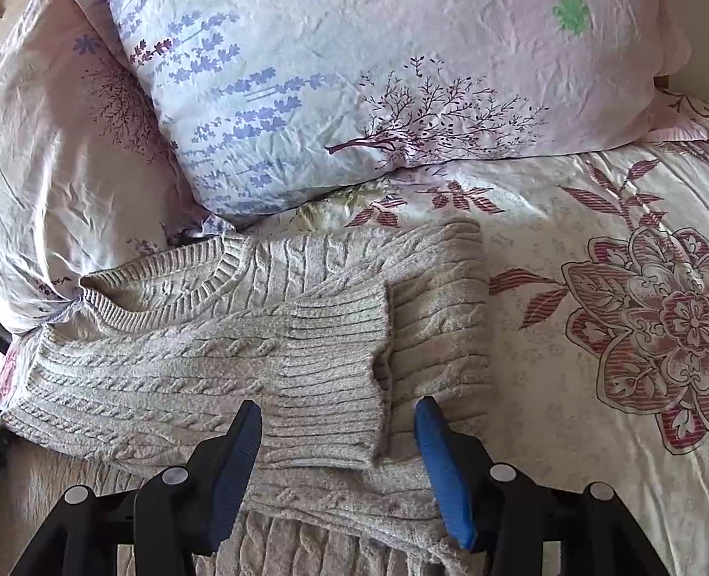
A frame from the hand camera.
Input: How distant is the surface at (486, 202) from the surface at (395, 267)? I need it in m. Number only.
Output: 0.08
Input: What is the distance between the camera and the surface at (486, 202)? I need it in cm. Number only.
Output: 20
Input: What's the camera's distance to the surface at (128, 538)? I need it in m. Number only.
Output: 0.05
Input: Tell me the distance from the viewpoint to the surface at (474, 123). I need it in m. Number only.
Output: 0.19
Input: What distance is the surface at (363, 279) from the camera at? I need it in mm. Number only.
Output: 173
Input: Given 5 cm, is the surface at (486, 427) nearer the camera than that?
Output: No
